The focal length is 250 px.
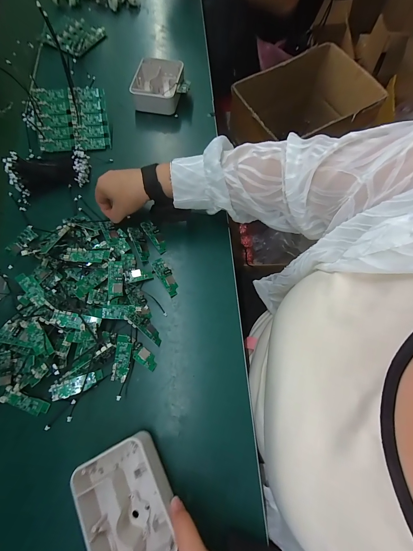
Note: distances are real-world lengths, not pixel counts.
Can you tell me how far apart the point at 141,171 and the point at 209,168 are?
0.102 m

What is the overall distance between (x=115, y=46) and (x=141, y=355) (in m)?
0.835

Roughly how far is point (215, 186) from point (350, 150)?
0.551ft

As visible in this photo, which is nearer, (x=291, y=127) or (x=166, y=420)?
(x=166, y=420)

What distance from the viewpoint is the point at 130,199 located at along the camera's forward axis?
0.397m

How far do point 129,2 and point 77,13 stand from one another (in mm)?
150

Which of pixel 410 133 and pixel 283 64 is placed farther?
pixel 283 64

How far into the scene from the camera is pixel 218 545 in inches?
10.98

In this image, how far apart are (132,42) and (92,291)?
773 millimetres

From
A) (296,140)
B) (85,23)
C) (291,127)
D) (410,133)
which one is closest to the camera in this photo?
(410,133)

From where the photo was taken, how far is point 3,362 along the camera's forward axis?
34.6 cm

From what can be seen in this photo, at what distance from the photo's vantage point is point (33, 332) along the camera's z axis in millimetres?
355

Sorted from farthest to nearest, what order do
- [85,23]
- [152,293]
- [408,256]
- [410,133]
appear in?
1. [85,23]
2. [152,293]
3. [410,133]
4. [408,256]

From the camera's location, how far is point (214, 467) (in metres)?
0.337

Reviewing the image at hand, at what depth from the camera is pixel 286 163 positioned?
1.107 feet

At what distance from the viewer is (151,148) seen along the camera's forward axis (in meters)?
0.580

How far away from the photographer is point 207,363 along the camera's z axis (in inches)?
15.12

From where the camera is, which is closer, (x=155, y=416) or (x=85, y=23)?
(x=155, y=416)

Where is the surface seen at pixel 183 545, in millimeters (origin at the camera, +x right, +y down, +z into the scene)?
(-25, 291, 256)

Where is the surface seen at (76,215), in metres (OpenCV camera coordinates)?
(-0.250, -0.114, 0.467)

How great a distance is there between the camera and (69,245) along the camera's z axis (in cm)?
42.5

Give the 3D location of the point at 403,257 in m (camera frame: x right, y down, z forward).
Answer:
(0.158, -0.014, 0.202)

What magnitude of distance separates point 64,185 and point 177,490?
0.553 m
